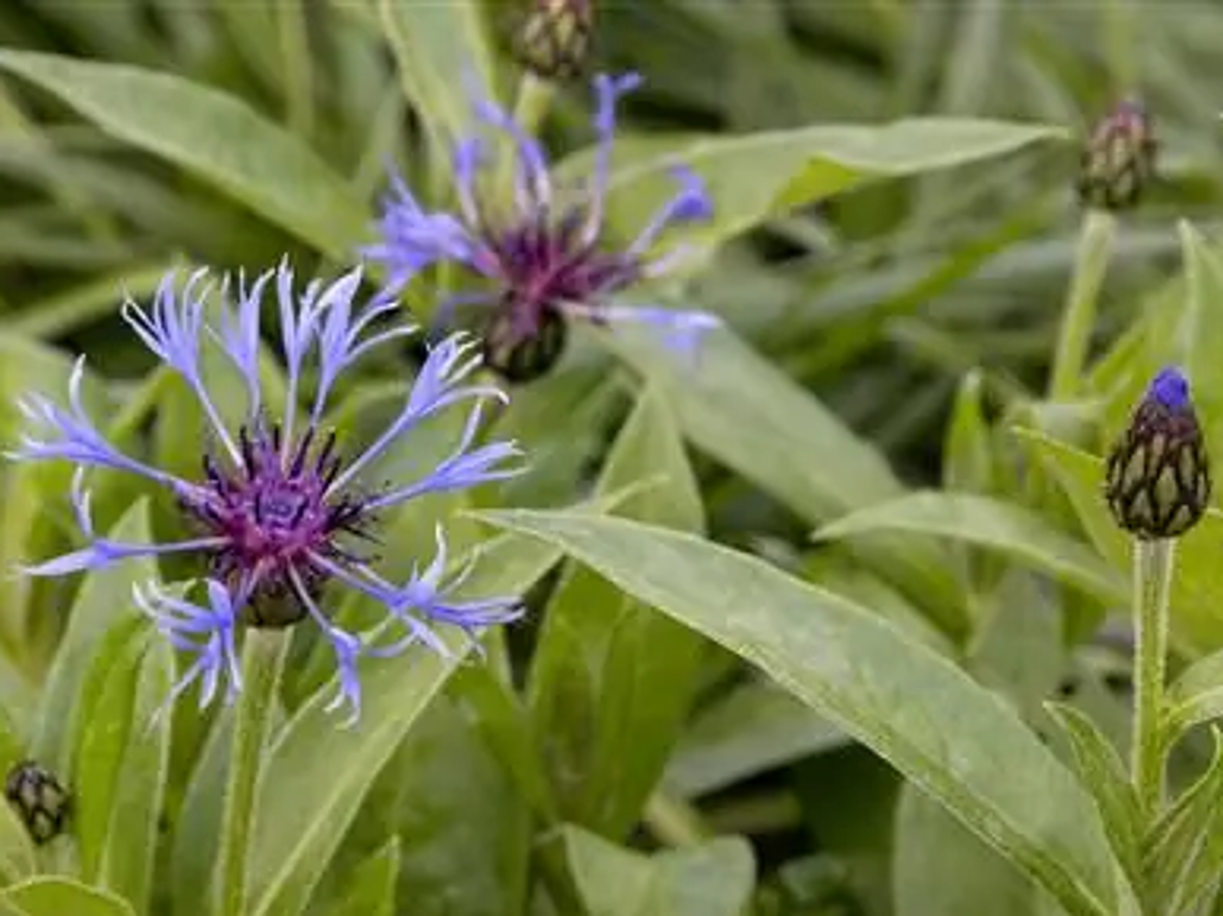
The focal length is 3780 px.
straight-line distance the unopened flower bud near column 1161, row 462 to the green leaf near column 876, row 702:
49 millimetres
the purple flower center near column 279, row 522 grip opening:
23 millimetres
true width of the unopened flower bud near column 1161, row 462:
12 millimetres
the unopened flower bud near column 1161, row 462 tip-to-tip length:
20 millimetres
